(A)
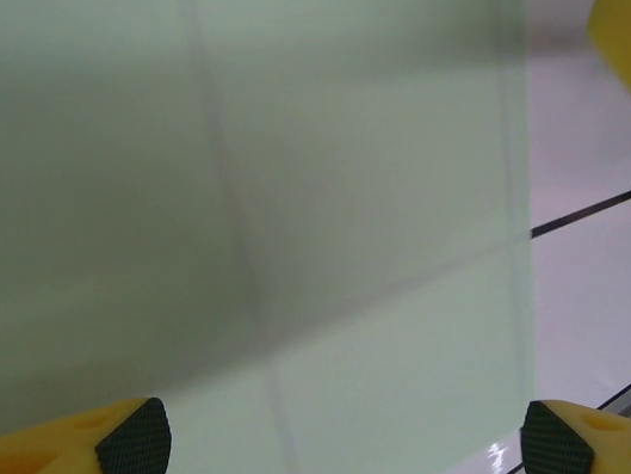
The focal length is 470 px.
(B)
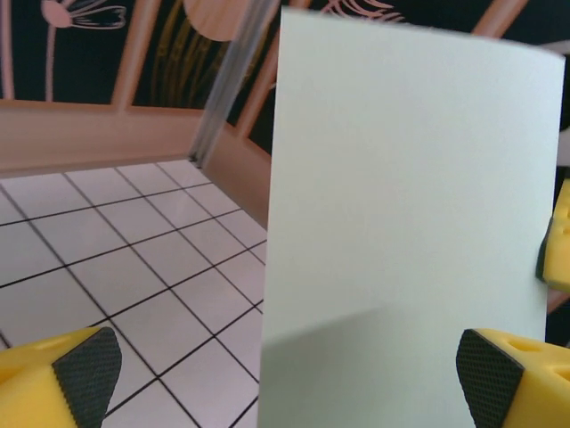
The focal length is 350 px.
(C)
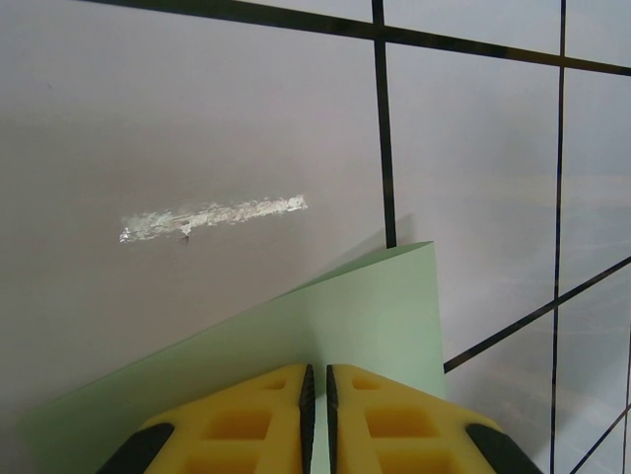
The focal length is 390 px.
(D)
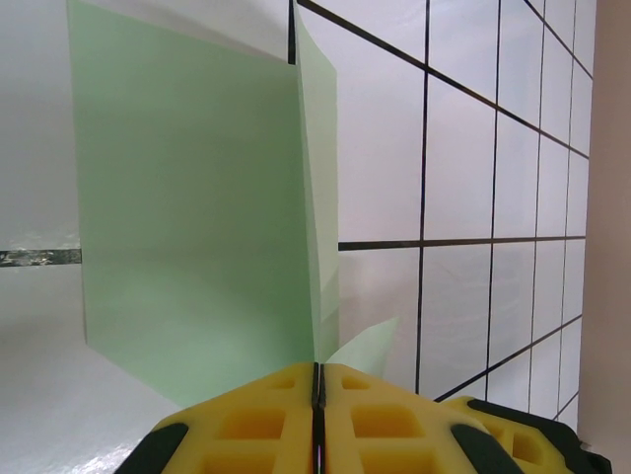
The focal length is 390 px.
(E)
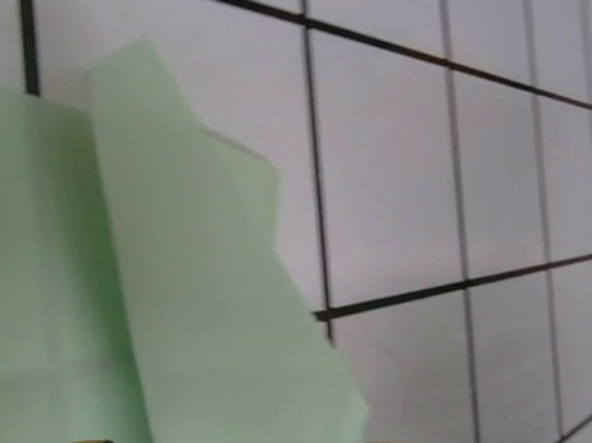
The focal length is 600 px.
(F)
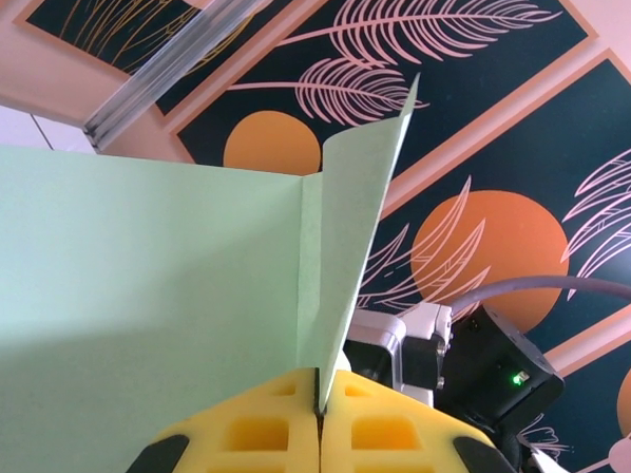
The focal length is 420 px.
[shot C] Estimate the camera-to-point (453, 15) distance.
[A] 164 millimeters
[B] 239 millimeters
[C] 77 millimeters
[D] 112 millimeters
D
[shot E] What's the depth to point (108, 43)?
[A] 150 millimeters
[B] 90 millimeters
A
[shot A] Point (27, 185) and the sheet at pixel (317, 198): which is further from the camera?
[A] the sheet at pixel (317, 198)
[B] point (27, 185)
A
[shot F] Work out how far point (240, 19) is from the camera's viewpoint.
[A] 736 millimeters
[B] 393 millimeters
A
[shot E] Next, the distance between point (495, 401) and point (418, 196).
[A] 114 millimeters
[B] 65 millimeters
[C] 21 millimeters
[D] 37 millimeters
A
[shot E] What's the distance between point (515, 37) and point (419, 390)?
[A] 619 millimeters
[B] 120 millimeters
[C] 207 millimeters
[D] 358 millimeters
C
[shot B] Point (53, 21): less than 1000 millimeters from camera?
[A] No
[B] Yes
B
